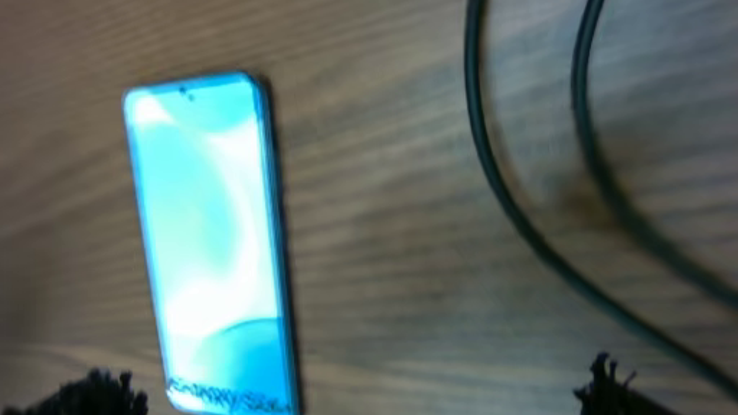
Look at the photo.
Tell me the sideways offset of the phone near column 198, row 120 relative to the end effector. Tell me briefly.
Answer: Approximately 0.068 meters left.
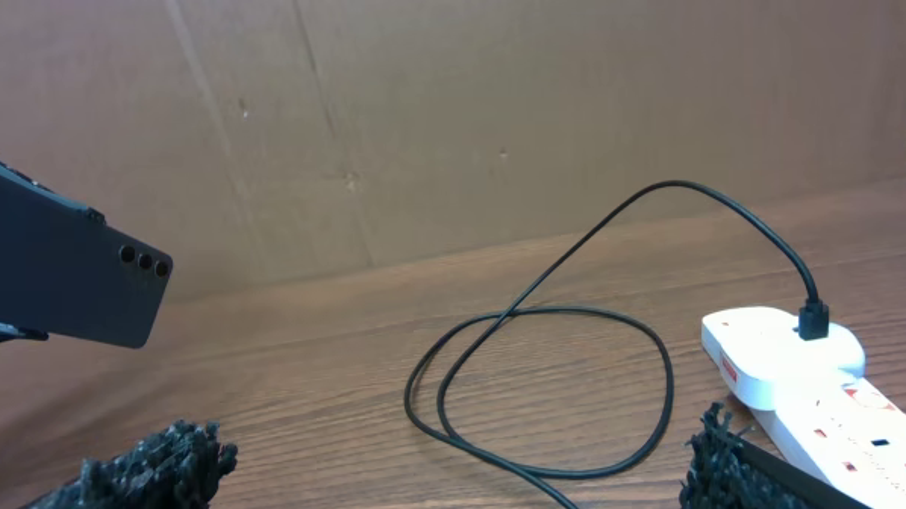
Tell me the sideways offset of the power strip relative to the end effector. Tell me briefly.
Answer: Approximately 0.204 meters right.
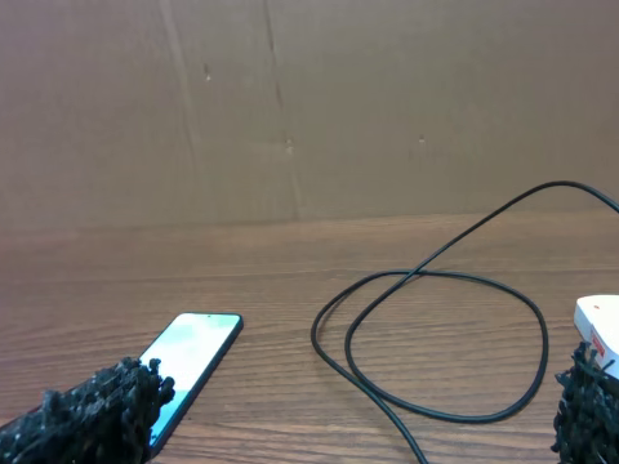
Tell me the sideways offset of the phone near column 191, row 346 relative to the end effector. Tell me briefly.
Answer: Approximately 0.163 meters left.
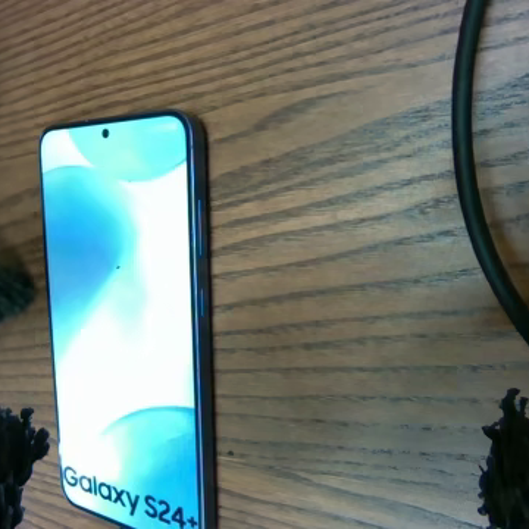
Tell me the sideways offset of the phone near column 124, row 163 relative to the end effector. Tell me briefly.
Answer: Approximately 0.050 meters left.
